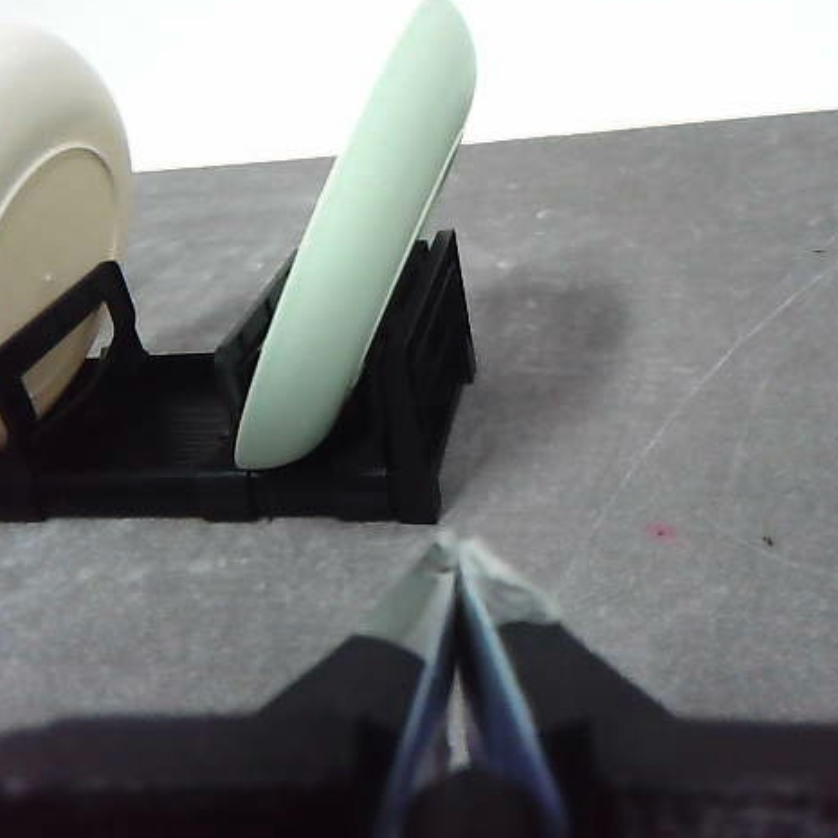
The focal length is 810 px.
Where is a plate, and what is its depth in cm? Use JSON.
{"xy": [386, 179], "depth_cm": 24.1}
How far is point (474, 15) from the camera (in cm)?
70.3
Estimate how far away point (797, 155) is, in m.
0.610
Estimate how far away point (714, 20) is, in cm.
67.1
